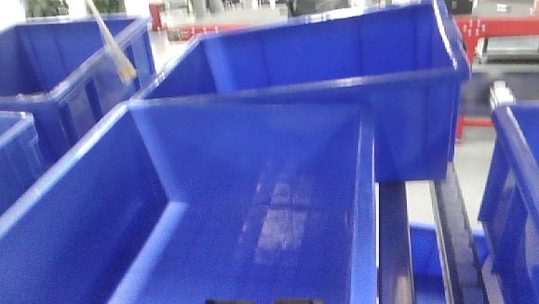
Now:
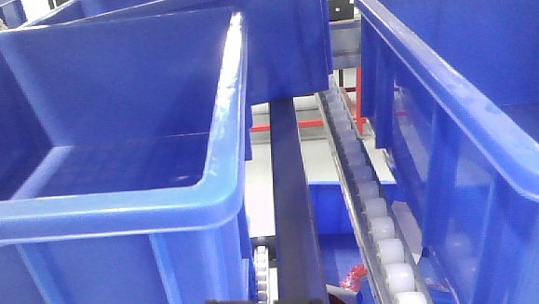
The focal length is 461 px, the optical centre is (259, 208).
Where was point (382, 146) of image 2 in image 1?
[498, 272]
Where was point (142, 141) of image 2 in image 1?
[251, 209]
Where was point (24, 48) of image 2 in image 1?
[156, 120]
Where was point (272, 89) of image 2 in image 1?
[384, 172]
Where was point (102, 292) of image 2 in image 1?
out of view
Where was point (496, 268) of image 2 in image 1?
out of view
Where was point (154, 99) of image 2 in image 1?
[267, 175]
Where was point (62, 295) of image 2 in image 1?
out of view
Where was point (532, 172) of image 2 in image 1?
out of view
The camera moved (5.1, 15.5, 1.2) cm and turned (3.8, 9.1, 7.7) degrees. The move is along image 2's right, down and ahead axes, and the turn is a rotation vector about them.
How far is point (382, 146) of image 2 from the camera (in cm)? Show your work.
In image 1: (498, 272)
Lens distortion: small
Without the rotation = (498, 272) rotated by (-3.8, -9.1, -7.7) degrees = (421, 272)
Parallax in y = 272 - 146 = 126 px
Pixels from centre = 272 - 208 = 64 px
Depth = (focal length · move down - pixels from centre · move ahead) / parallax = (461 · 15.5 - 64 · 1.2) / 126 = (7145.5 - 76.8) / 126 = 7068.7 / 126 = 56.1 cm
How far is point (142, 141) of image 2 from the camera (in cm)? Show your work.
In image 1: (251, 209)
Lens distortion: small
Without the rotation = (251, 209) rotated by (-3.8, -9.1, -7.7) degrees = (179, 246)
Parallax in y = 246 - 141 = 105 px
Pixels from centre = 246 - 208 = 38 px
Depth = (focal length · move down - pixels from centre · move ahead) / parallax = (461 · 15.5 - 38 · 1.2) / 105 = (7145.5 - 45.6) / 105 = 7099.9 / 105 = 67.6 cm
